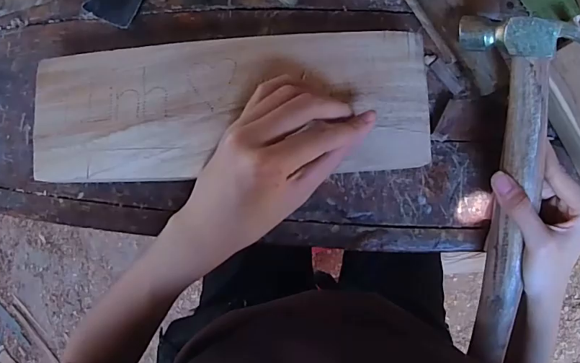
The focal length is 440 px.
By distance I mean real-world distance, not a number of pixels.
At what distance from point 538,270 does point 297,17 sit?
0.28 m

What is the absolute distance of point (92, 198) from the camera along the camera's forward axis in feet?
1.14

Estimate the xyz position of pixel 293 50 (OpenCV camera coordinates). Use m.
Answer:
(0.003, -0.097, 0.319)

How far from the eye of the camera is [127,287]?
0.32 m

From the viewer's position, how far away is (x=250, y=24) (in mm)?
350

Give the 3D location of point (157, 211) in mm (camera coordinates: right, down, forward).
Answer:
(-107, 26, 349)

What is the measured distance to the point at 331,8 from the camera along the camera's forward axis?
1.155 feet

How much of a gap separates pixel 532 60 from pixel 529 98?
0.03m

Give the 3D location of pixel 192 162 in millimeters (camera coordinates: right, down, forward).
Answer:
(-69, -13, 311)

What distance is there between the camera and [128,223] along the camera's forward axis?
350 millimetres

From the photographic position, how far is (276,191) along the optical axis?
25.5 cm

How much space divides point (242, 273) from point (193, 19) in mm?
333

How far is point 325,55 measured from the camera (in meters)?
0.32

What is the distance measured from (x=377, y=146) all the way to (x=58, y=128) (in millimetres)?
244

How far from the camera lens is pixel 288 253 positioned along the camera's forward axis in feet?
1.88

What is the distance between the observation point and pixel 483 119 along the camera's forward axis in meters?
0.34
